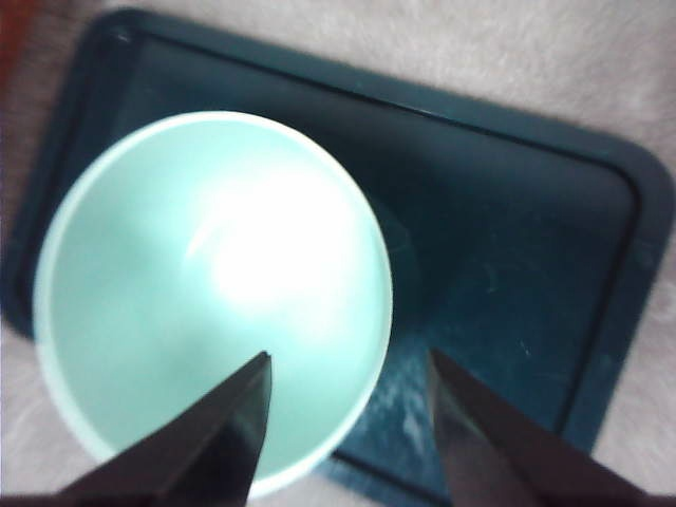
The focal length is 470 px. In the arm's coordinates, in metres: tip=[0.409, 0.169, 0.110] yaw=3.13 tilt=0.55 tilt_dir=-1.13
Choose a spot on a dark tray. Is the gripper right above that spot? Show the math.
Dark tray: at (524, 222)
Spot straight below the gripper: (364, 359)
Offset right in the image ≈ 0.051 m
Offset up in the image ≈ 0.050 m
Image right, in the arm's axes = (cos(yaw), sin(yaw)) = (cos(3.13), sin(3.13)) = (-1.000, 0.012)
Image up, in the arm's axes = (-sin(yaw), cos(yaw)) = (-0.012, -1.000)
Move = offset right · image right + offset up · image up = 0.051 · (-1.000, 0.012) + 0.050 · (-0.012, -1.000) = (-0.052, -0.049) m
New position = tip + move = (0.409, 0.169) + (-0.052, -0.049) = (0.357, 0.120) m
Distance to move = √((-0.052)² + (-0.049)²) = 0.071 m
Lined up (within 0.02 m)? 0.071 ≥ 0.02, so no
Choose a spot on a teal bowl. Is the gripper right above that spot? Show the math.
Teal bowl: at (214, 242)
Spot straight below the gripper: (364, 359)
Offset right in the image ≈ -0.075 m
Offset up in the image ≈ 0.043 m
Image right, in the arm's axes = (cos(yaw), sin(yaw)) = (cos(3.13), sin(3.13)) = (-1.000, 0.012)
Image up, in the arm's axes = (-sin(yaw), cos(yaw)) = (-0.012, -1.000)
Move = offset right · image right + offset up · image up = -0.075 · (-1.000, 0.012) + 0.043 · (-0.012, -1.000) = (0.074, -0.044) m
New position = tip + move = (0.409, 0.169) + (0.074, -0.044) = (0.483, 0.125) m
Distance to move = √(0.074² + (-0.044)²) = 0.086 m
Lined up (within 0.02 m)? 0.086 ≥ 0.02, so no
